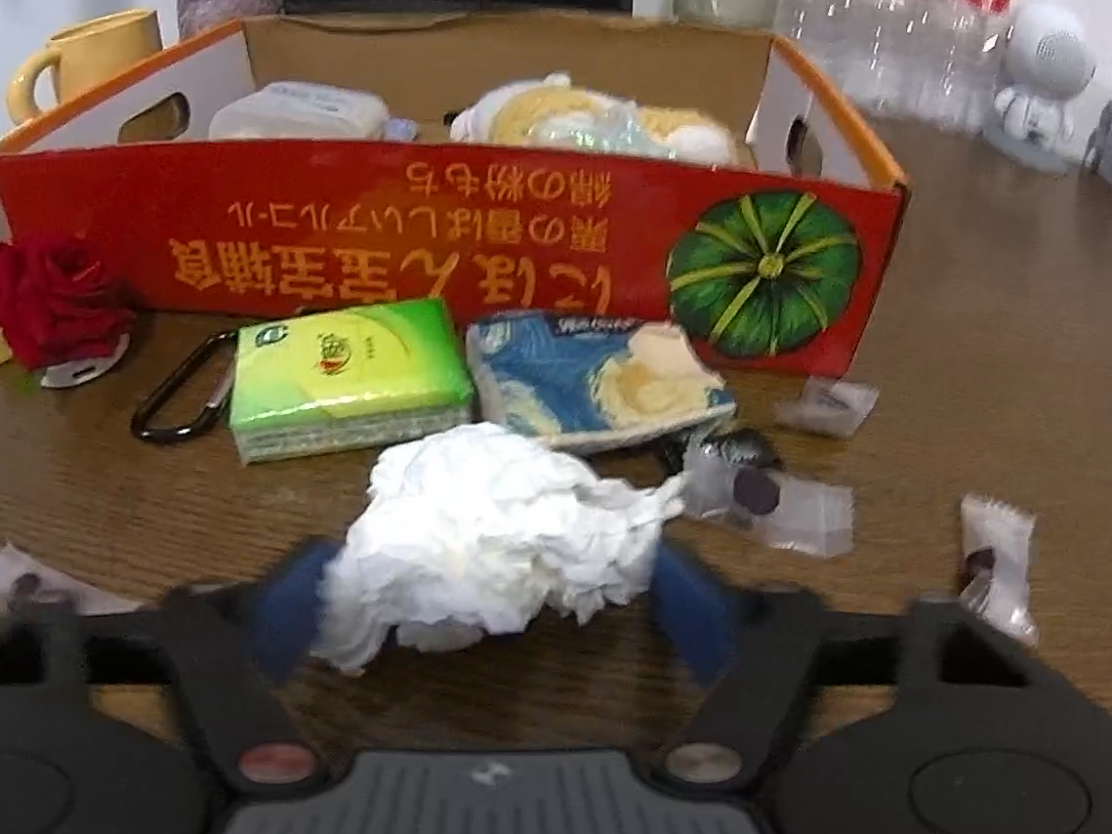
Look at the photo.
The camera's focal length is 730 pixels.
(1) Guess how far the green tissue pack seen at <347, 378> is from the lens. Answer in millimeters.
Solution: about 195 mm
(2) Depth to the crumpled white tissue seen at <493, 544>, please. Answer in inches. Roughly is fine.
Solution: about 5 in
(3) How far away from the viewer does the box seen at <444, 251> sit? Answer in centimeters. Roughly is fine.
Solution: about 22 cm
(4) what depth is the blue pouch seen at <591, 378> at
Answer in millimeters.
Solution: about 195 mm
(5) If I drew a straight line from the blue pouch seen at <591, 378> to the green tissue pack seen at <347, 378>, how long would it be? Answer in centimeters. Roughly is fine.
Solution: about 7 cm
